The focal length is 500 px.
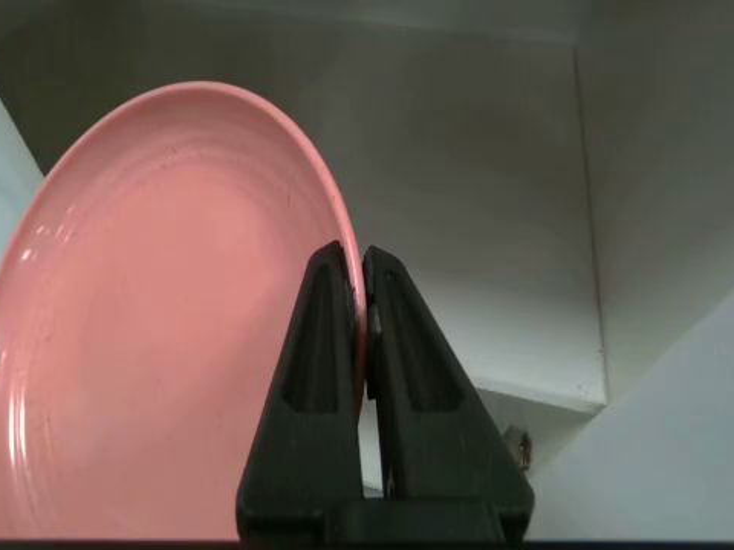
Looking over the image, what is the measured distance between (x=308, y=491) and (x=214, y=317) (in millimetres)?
92

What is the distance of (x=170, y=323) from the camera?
0.507 ft

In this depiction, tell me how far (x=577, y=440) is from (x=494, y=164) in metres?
0.24

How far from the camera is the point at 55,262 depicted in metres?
0.17

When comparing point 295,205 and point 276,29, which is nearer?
point 295,205

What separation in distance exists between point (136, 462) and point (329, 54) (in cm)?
52.0

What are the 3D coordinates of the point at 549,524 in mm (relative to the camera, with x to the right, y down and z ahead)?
(141, 196, 401)

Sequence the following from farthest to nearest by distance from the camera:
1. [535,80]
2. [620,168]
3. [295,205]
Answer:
[535,80]
[620,168]
[295,205]

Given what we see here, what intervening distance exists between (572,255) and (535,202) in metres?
0.06

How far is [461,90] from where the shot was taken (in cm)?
52.3

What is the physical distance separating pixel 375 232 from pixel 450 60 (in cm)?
25.7

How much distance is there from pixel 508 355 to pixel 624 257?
0.337 feet

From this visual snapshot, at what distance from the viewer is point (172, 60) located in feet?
1.85

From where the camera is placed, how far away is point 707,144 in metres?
0.28

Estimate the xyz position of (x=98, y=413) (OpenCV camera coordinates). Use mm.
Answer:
(-92, 48, 161)

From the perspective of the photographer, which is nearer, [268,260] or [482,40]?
[268,260]

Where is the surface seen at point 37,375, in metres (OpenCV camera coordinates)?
(-0.121, 0.037, 0.170)

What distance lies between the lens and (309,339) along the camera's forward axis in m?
0.09

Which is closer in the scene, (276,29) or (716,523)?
(716,523)

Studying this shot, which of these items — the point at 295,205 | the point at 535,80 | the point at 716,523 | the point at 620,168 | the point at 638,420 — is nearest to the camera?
the point at 295,205

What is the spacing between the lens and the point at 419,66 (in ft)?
1.80

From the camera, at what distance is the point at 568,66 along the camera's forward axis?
21.34 inches

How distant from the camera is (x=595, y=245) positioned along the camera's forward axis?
415mm
